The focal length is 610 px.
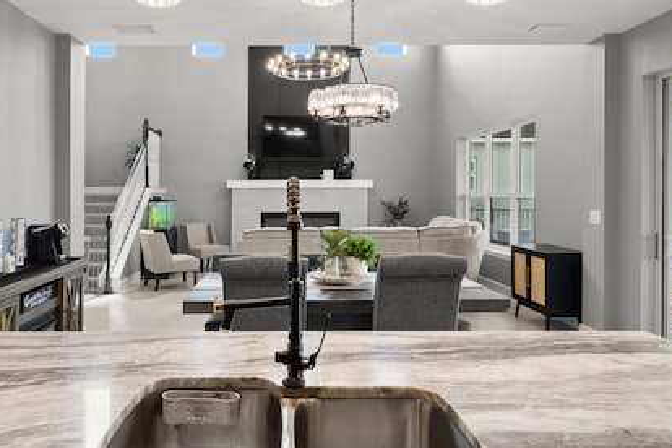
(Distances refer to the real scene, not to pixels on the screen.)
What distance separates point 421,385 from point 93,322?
513 centimetres

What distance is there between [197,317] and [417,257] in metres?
3.40

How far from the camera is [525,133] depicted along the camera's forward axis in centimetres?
762

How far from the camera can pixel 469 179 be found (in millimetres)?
9381

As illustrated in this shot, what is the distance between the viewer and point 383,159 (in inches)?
418

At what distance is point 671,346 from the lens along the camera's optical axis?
5.82 ft

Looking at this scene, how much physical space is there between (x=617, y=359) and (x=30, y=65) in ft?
15.0

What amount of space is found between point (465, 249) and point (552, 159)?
1345mm

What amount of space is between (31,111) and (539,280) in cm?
466

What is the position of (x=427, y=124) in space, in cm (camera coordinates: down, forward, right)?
(-176, 1074, 160)

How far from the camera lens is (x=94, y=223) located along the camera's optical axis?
27.7ft

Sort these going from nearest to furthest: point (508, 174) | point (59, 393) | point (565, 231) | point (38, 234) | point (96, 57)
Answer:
point (59, 393) → point (38, 234) → point (565, 231) → point (508, 174) → point (96, 57)

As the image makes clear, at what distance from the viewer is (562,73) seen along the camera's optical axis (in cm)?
639

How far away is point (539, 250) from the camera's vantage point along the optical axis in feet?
19.8

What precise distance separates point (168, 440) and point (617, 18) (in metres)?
4.72

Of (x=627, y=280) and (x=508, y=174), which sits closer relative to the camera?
(x=627, y=280)

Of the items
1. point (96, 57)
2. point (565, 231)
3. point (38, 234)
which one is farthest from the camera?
point (96, 57)

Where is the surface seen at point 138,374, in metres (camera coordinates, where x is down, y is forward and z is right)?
(0.34, 1.41, -0.45)

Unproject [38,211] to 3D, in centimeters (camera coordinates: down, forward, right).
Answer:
(-10, 480, -239)

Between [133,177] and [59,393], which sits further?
[133,177]

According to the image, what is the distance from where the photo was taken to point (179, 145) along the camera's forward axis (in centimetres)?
1011

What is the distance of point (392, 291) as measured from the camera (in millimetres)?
3410

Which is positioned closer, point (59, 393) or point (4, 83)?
point (59, 393)
